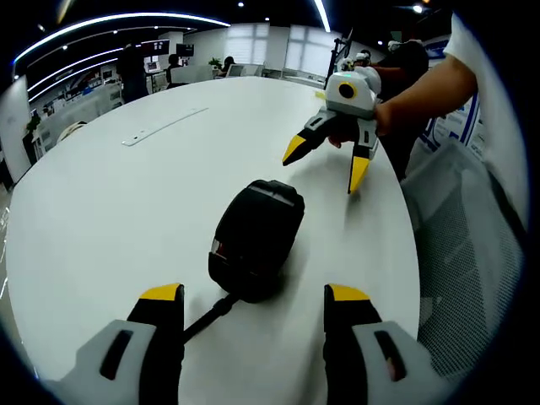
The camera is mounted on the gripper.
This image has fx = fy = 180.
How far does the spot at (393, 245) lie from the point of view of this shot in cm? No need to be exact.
~19 centimeters
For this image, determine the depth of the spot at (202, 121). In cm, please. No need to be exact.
~40 centimeters
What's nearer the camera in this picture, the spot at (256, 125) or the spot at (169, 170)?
the spot at (169, 170)
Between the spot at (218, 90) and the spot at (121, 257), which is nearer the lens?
the spot at (121, 257)
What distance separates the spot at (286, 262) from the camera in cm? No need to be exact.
~17 centimeters
